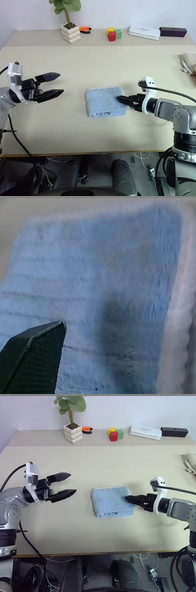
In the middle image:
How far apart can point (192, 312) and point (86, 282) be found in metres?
0.059

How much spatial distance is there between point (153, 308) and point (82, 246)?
0.209 feet

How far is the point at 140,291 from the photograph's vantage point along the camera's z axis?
116 mm

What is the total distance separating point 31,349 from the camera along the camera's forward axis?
7.5cm

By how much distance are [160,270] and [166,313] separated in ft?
0.067

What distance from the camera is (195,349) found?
0.102m

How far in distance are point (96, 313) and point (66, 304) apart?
0.024m

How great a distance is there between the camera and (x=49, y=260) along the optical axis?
0.167 m

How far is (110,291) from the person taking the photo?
129 mm

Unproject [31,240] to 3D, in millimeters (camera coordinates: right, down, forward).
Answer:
(-42, -36, 184)

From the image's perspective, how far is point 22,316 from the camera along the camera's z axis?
16.6cm

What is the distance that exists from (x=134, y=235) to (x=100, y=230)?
2.4 cm

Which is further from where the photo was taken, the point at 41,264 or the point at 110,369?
the point at 41,264

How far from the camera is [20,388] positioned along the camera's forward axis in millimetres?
67

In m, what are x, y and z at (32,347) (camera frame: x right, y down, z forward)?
(-0.017, 0.014, 0.075)

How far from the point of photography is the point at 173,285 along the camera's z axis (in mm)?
108

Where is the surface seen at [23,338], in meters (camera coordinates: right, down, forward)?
(-0.020, 0.012, 0.078)

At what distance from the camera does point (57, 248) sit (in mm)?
166

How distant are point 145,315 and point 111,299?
22 mm

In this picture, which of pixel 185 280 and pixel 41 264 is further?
pixel 41 264

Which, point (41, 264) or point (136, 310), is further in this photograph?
point (41, 264)
